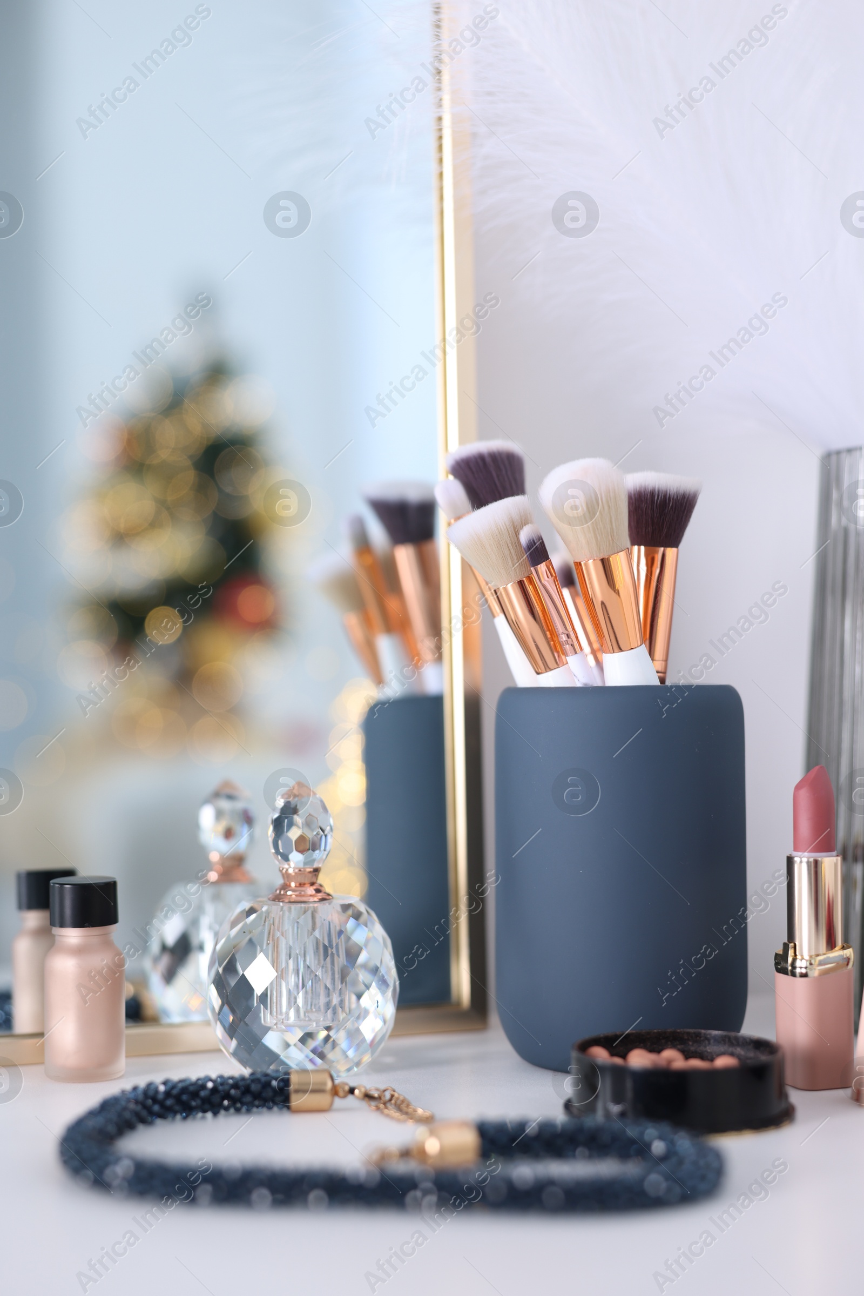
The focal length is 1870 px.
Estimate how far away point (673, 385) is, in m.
0.687
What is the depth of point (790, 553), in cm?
72.1
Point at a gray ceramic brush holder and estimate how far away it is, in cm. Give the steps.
Position in the image: (619, 863)
Edges: (606, 1032), (627, 690)
Size in pixels = sqrt((627 - 606)^2 + (1032 - 690)^2) = 343 px
Actual size: about 10.2 cm
Distance from the camera = focal length * actual size / size in pixels = 1870 * 10.2 / 343 = 55.6 cm
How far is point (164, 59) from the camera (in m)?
0.643
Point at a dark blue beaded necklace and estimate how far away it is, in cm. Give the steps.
Position in the image: (393, 1181)
Edges: (61, 1145), (719, 1176)
Size in pixels = sqrt((719 - 61)^2 + (1176 - 1145)^2) = 659 px
Actual size: about 16.2 cm
Distance from the camera = focal length * actual size / size in pixels = 1870 * 16.2 / 659 = 46.0 cm
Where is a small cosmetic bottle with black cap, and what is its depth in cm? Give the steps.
Position in the image: (85, 981)
Edges: (85, 878), (85, 1080)
Size in pixels = 1080 - 878 = 202 px
Actual size: about 6.1 cm
Distance from the camera = focal length * actual size / size in pixels = 1870 * 6.1 / 202 = 56.5 cm
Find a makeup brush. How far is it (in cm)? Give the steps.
Position in the image: (601, 560)
Edges: (575, 462), (635, 682)
Size in pixels = sqrt((635 - 575)^2 + (682 - 462)^2) = 228 px
Actual size: about 6.8 cm
Distance from the camera = focal length * actual size / size in pixels = 1870 * 6.8 / 228 = 55.8 cm
